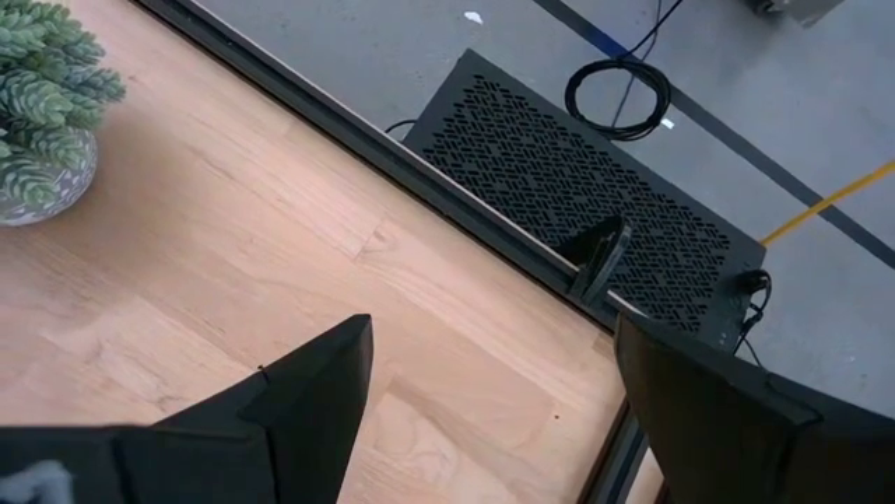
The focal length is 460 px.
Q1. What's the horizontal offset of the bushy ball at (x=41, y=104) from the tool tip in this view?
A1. Left 20cm.

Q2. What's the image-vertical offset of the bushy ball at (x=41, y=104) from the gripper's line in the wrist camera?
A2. Up 5cm.

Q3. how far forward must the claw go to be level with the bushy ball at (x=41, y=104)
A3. 12cm.

